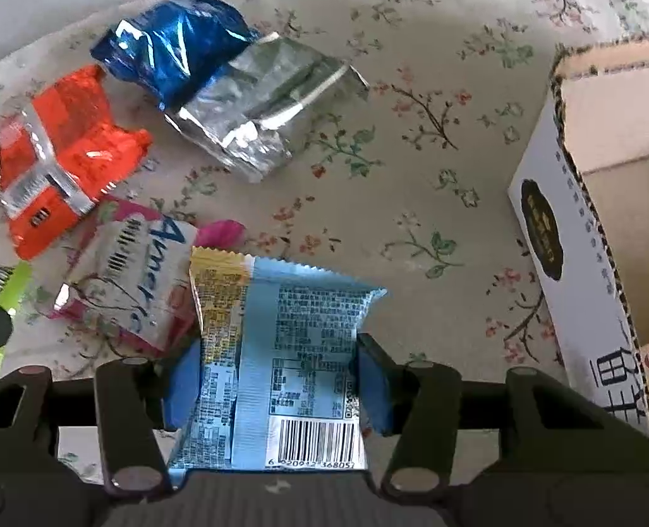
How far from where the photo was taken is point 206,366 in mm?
131

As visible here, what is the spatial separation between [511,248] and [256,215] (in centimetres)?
11.8

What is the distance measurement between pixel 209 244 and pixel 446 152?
0.122 m

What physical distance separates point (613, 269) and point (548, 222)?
0.044 meters

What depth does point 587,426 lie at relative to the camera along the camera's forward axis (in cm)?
7.0

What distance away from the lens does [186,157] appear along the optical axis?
237 mm

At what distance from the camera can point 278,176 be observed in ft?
0.742

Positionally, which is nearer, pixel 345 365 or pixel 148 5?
pixel 345 365

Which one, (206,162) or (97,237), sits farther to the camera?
(206,162)

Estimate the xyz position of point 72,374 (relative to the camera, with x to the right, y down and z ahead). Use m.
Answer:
(-0.117, 0.055, 0.195)

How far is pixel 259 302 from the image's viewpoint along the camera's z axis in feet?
0.451

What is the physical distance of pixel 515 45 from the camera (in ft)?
0.817

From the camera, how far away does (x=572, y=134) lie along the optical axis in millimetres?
159

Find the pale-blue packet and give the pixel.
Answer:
(292,356)

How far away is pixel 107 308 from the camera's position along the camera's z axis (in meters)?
0.192

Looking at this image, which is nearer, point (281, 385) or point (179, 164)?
point (281, 385)

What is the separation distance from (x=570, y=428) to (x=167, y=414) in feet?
0.266

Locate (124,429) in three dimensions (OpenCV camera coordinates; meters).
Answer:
(-0.031, 0.027, 0.067)
